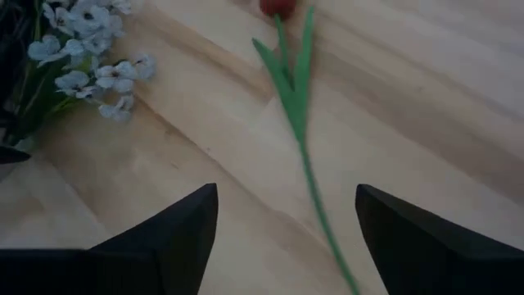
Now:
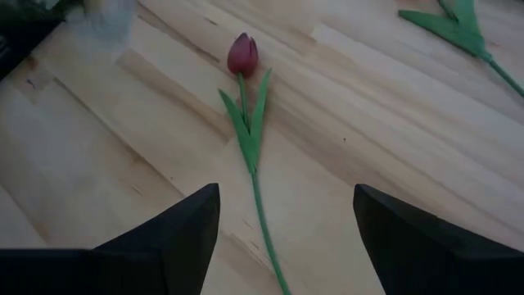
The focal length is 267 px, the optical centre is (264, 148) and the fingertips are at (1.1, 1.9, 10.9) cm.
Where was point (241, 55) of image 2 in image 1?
out of view
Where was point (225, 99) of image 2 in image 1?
[260, 50]
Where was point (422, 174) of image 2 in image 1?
out of view
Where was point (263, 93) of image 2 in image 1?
[307, 39]
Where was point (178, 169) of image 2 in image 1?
[213, 138]
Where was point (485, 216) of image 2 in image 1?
out of view
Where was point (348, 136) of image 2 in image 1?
[421, 83]
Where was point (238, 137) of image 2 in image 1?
[281, 96]
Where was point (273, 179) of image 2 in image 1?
[326, 146]
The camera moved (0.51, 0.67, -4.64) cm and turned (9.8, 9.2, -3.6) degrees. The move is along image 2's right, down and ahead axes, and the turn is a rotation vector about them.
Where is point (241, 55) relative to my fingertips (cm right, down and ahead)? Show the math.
In image 1: out of view, so can't triangulate
Depth by eye ≈ 29.8 cm
Right of the camera = (x − centre x) × depth ÷ focal length = (241 − 264) × 29.8 ÷ 267 = -2.6 cm
Down from the camera = (y − centre y) × depth ÷ focal length = (55 − 148) × 29.8 ÷ 267 = -10.4 cm
From the fingertips = (right, down, depth) − fingertips = (-2.6, -10.4, 29.8) − (1.1, 1.9, 10.9) = (-3.7, -12.3, 18.9) cm
Between the fingers? no
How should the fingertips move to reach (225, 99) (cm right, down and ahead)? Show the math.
In image 1: (260, 50)
Lens distortion: small
With the camera's turn undone = (260, 50) rotated by (-9.8, -9.2, 3.6) degrees = (222, 97)
Parallax in x = 222 − 225 = -3 px, too small to triangulate
Depth by eye ≈ 29.8 cm
Right of the camera = (x − centre x) × depth ÷ focal length = (225 − 264) × 29.8 ÷ 267 = -4.4 cm
Down from the camera = (y − centre y) × depth ÷ focal length = (99 − 148) × 29.8 ÷ 267 = -5.5 cm
From the fingertips = (right, down, depth) − fingertips = (-4.4, -5.5, 29.8) − (1.1, 1.9, 10.9) = (-5.5, -7.4, 18.9) cm
Between the fingers? no
